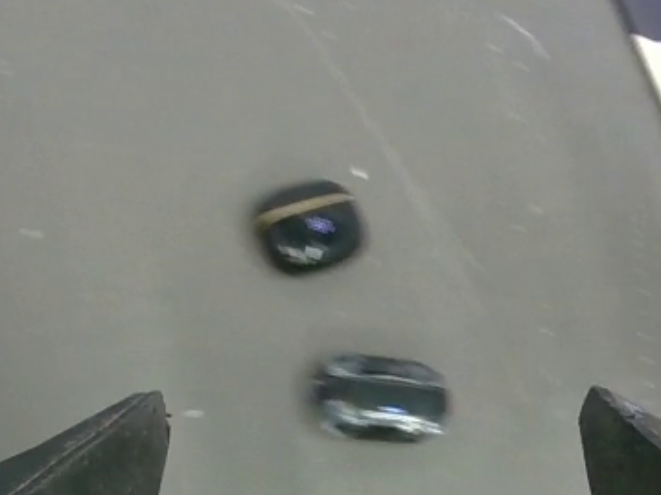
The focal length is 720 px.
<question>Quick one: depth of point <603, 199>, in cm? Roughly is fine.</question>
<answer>Around 46 centimeters</answer>
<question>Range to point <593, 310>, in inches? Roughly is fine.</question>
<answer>Around 16 inches</answer>
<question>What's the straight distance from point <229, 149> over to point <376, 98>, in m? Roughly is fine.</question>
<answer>Around 0.10 meters</answer>
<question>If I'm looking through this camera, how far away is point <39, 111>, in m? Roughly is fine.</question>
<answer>Around 0.35 meters</answer>
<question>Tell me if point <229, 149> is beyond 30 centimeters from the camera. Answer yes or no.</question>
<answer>Yes</answer>
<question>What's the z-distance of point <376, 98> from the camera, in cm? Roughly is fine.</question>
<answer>Around 43 centimeters</answer>
